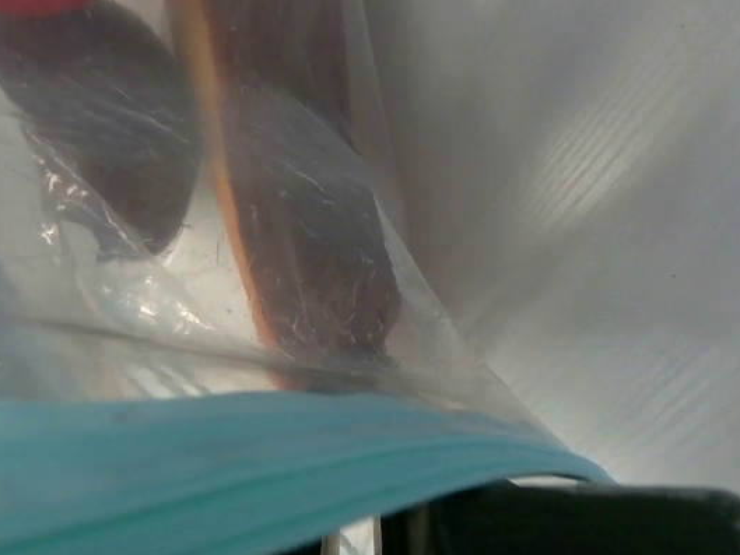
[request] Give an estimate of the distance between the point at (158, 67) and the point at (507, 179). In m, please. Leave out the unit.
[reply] 0.10
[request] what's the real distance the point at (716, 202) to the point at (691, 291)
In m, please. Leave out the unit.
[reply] 0.02
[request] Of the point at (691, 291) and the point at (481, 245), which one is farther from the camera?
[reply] point at (481, 245)
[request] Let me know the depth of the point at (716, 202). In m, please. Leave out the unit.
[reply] 0.13
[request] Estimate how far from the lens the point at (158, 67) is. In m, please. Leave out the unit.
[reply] 0.16
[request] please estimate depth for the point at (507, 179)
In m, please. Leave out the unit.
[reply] 0.16
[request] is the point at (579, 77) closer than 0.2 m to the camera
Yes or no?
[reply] yes
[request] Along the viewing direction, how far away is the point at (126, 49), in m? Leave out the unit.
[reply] 0.16
